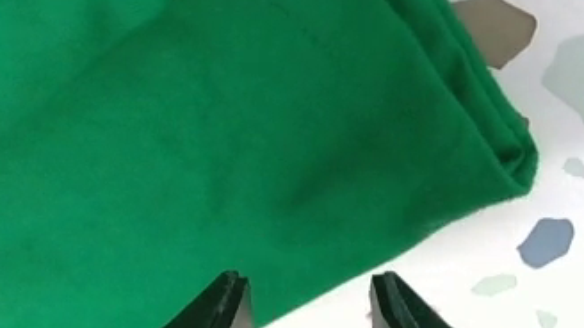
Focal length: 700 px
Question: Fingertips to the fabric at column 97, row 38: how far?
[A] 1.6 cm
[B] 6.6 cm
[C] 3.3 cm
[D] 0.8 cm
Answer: [B] 6.6 cm

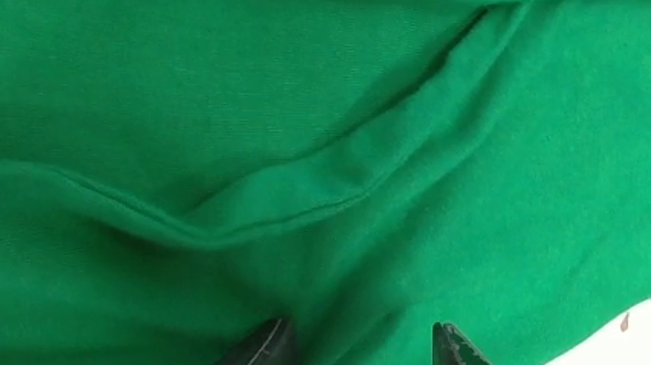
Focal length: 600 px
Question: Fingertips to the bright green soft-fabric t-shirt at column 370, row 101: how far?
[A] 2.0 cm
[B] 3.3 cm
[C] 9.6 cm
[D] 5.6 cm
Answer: [D] 5.6 cm

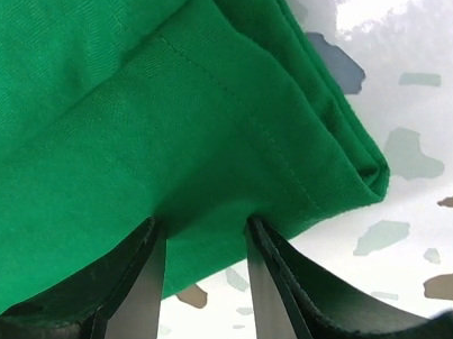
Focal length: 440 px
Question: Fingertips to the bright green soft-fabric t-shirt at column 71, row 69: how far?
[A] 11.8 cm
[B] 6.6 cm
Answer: [B] 6.6 cm

